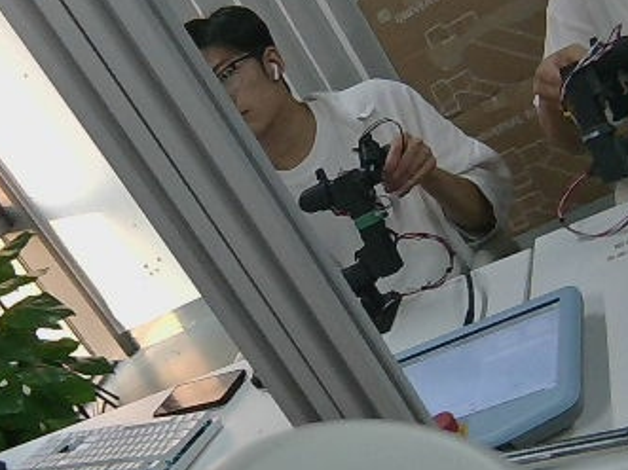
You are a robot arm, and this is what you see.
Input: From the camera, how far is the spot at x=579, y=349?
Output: Approximately 83.9 cm
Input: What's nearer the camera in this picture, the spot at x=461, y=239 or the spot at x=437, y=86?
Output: The spot at x=461, y=239
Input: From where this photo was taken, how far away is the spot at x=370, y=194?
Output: Approximately 119.5 cm
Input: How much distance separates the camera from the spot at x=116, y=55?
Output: Approximately 39.2 cm
